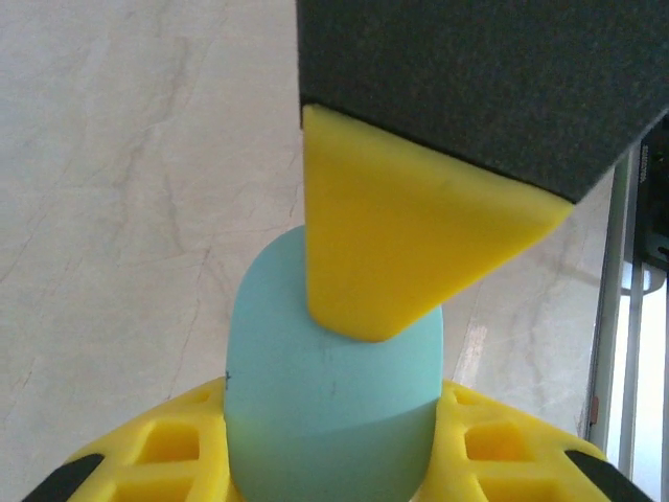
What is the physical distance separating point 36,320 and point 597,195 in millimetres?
437

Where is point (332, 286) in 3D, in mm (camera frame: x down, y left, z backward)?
(5, -1, -63)

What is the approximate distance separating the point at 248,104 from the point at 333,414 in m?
0.312

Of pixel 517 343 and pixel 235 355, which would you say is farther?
pixel 517 343

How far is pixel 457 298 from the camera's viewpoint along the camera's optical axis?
0.296m

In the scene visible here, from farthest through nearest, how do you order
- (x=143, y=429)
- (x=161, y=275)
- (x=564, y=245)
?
(x=564, y=245) → (x=161, y=275) → (x=143, y=429)

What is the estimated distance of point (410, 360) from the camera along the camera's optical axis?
7.3 centimetres

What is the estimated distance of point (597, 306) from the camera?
0.311m

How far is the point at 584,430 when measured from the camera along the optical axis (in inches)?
10.70

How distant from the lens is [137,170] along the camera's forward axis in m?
0.297

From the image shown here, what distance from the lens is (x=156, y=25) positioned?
35.4cm

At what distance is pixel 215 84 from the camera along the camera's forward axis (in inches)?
13.31

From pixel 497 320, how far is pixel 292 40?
29.7cm

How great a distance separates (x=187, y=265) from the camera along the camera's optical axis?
275 mm

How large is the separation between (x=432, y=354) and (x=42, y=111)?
350mm

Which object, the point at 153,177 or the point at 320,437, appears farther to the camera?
the point at 153,177

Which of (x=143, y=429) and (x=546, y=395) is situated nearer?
(x=143, y=429)

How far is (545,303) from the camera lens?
305 millimetres

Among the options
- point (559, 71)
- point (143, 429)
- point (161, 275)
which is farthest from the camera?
point (161, 275)

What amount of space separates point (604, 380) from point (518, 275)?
0.092 m

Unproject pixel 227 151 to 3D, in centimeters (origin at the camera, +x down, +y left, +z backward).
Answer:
(-7.8, 7.8, -31.5)

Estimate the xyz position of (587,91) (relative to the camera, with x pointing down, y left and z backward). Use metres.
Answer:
(-0.014, -0.022, -0.035)

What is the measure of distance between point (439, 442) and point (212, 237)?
246 millimetres
